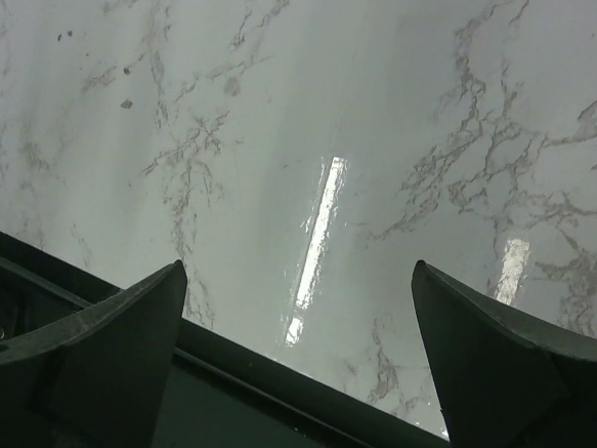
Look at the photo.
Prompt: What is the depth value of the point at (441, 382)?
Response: That's 12.0cm.

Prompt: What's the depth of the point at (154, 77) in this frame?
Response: About 29.5cm.

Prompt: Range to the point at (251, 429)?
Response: I'd estimate 27.5cm.

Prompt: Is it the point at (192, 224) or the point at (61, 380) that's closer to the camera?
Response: Closer: the point at (61, 380)

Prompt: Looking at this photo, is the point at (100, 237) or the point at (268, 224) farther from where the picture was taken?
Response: The point at (100, 237).

